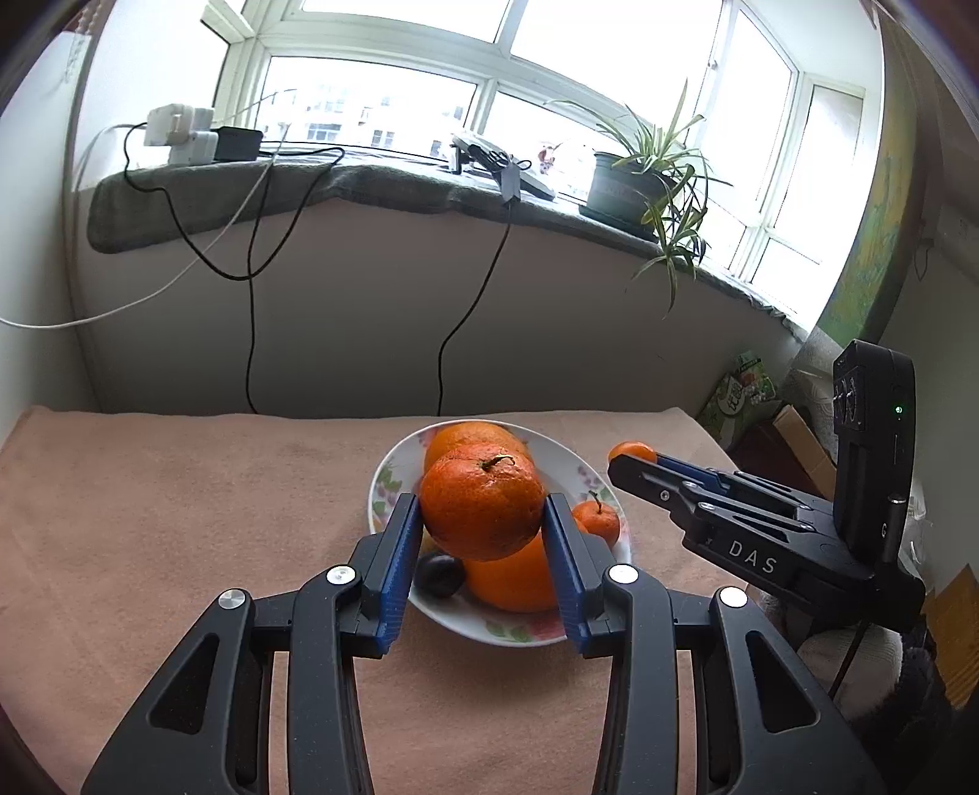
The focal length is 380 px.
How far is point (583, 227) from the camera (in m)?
0.426
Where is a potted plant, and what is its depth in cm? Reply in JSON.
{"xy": [654, 186], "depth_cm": 42.0}
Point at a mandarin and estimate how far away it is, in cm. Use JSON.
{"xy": [481, 498], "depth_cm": 10.4}
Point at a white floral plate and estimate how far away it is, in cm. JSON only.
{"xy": [562, 470], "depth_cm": 29.3}
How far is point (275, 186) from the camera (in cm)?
27.7
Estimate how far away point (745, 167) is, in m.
1.232
